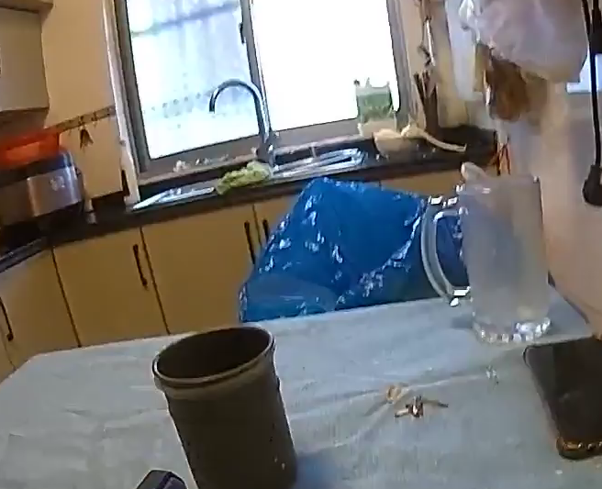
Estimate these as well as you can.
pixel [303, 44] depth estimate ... 2.15 meters
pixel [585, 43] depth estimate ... 0.64 meters
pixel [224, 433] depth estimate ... 0.33 meters
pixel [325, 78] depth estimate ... 2.16 meters
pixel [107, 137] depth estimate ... 2.21 meters
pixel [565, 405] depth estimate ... 0.36 meters
